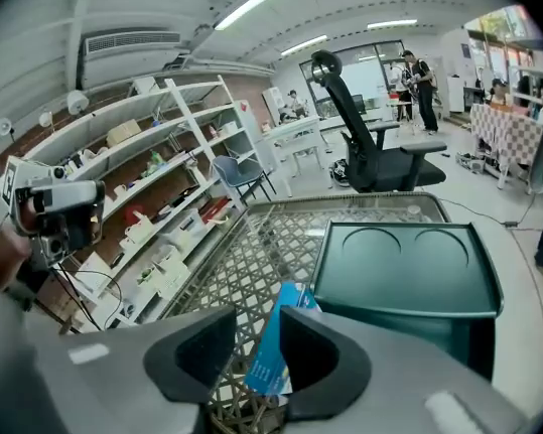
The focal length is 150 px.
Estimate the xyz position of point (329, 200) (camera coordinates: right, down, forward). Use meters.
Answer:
(0.172, -0.049, 0.438)

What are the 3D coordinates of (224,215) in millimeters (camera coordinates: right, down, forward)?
(-639, -19, 1989)

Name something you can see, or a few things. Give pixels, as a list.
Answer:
- small blue package (274, 345)

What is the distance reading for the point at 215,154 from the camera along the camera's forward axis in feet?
8.448

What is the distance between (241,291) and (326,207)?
31.7 centimetres

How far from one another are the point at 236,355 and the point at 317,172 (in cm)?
246.5

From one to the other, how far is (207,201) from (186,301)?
7.302 feet

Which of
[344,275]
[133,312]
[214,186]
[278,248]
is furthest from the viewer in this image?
[214,186]

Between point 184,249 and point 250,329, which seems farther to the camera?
point 184,249

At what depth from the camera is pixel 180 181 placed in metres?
2.053

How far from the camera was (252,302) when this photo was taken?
0.278 metres

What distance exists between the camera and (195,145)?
2.228 metres

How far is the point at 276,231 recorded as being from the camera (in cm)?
44.2

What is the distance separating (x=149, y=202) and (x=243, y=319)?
2111 mm

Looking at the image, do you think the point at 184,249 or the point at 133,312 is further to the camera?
the point at 184,249

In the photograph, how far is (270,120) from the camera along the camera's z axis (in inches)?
173.21

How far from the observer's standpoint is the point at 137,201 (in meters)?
1.501

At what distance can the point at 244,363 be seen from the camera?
0.597ft
